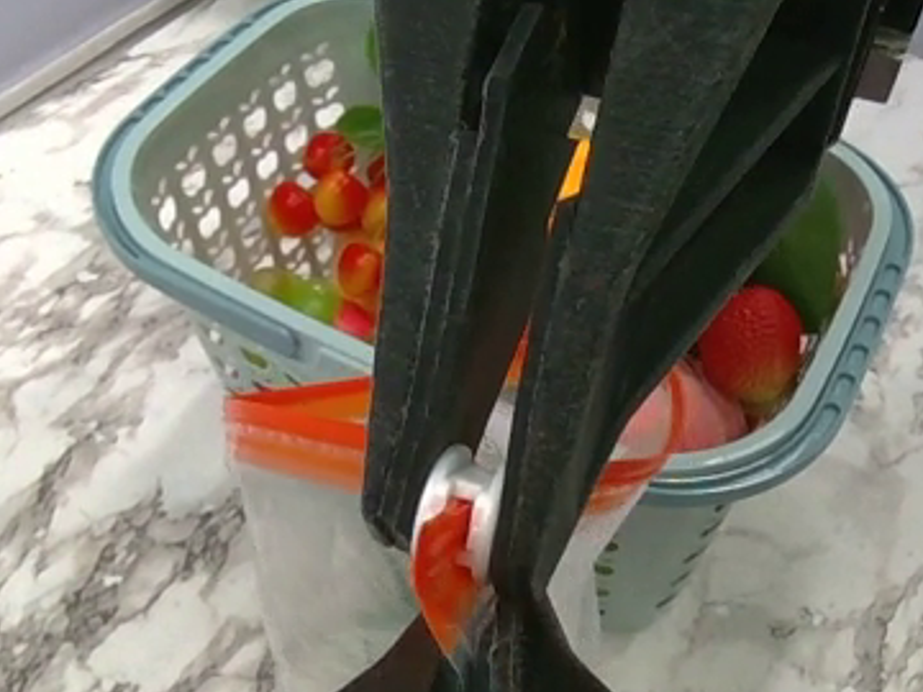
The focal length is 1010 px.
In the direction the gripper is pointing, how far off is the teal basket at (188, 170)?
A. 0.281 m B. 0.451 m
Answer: A. 0.281 m
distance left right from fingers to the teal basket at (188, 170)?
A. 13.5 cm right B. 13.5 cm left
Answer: B. 13.5 cm left
